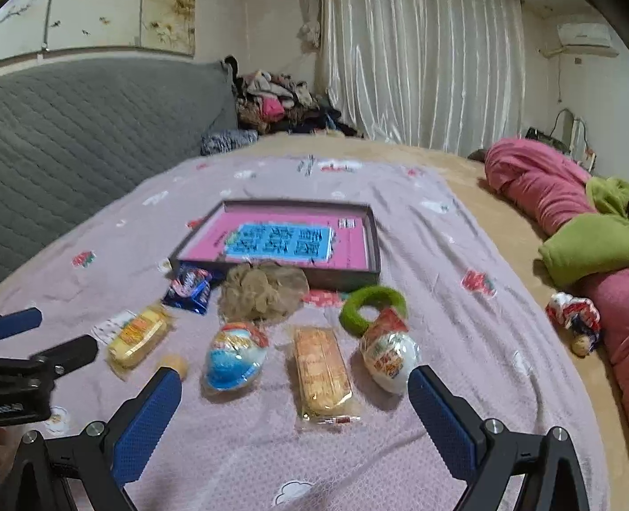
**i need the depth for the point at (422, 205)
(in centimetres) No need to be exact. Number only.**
61

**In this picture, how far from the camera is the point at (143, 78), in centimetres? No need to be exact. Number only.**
81

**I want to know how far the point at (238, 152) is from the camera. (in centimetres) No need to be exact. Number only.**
119

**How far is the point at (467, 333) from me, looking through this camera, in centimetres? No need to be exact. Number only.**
28

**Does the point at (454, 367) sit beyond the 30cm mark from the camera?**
no

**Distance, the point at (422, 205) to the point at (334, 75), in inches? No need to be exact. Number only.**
90

